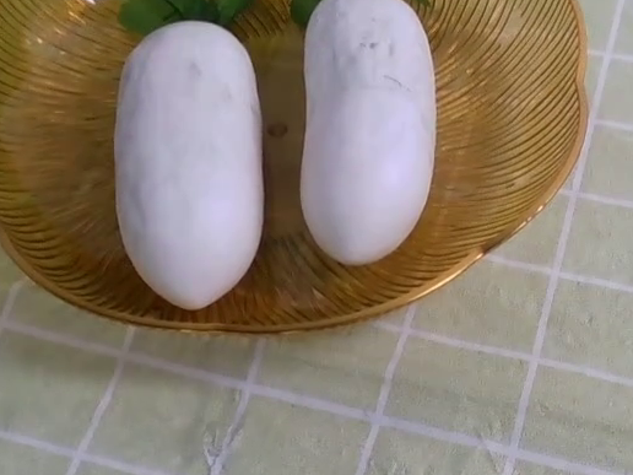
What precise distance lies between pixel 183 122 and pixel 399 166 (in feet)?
0.259

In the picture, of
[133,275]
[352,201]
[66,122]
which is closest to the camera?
[352,201]

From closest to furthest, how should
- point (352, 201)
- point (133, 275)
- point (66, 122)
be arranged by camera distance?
point (352, 201), point (133, 275), point (66, 122)

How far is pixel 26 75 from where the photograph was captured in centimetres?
46.9

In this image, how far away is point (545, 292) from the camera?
1.342 feet

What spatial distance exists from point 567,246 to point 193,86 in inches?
6.00

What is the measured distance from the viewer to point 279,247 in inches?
16.77

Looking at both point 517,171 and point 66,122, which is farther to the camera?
point 66,122

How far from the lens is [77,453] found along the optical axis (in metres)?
0.383

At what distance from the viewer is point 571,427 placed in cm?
37.2

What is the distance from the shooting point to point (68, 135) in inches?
18.30

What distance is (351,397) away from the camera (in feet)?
1.272

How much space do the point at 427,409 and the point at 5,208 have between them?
6.91 inches

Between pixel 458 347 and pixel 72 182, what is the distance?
0.557 feet

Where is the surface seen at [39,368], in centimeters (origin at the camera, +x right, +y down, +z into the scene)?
(-10.0, 4.8, 40.4)

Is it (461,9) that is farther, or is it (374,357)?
(461,9)

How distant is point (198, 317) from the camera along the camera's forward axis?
0.398 m

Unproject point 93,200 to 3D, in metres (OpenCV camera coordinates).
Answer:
(-0.088, -0.014, 0.446)

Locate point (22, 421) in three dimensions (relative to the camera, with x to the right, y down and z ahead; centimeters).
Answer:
(-10.3, 6.5, 39.2)

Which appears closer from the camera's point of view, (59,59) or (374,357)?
(374,357)

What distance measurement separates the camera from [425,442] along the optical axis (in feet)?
1.233

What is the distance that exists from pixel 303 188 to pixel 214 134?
37 mm

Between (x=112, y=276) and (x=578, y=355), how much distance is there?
0.569 feet
